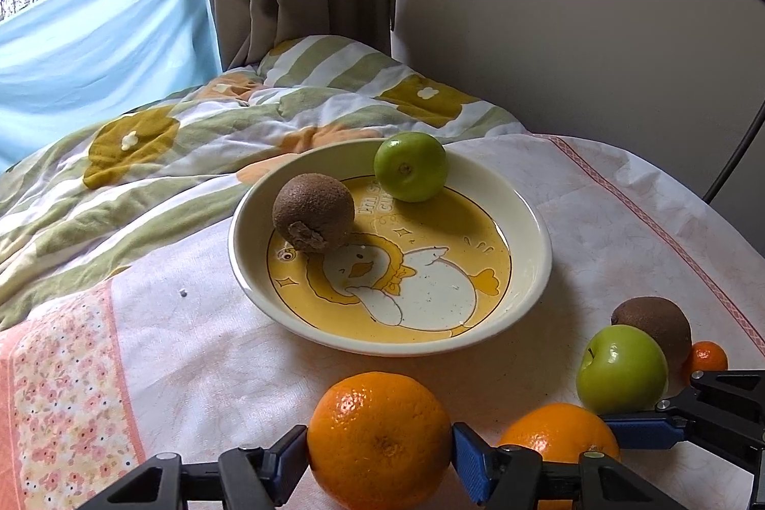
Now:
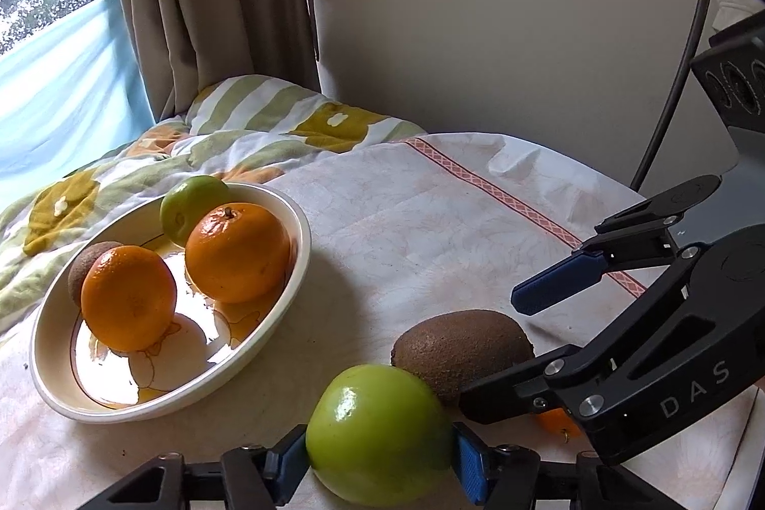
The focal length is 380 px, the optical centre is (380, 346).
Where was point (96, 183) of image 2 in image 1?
[174, 121]
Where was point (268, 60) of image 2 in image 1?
[340, 21]
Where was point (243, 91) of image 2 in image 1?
[325, 50]
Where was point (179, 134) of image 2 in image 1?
[253, 83]
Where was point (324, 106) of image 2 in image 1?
[411, 77]
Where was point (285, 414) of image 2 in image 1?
[534, 358]
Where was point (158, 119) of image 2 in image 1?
[227, 67]
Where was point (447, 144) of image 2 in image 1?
[582, 148]
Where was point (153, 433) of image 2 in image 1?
[411, 369]
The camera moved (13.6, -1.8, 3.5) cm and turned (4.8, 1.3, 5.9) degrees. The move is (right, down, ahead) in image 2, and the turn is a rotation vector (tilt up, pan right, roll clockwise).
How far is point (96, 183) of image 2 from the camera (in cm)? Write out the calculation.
Same point in image 1: (174, 121)
Lens distortion: too large to triangulate
Depth ~ 61.4 cm
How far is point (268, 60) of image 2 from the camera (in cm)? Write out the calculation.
Same point in image 1: (340, 21)
Lens distortion: too large to triangulate
Depth ~ 101.9 cm
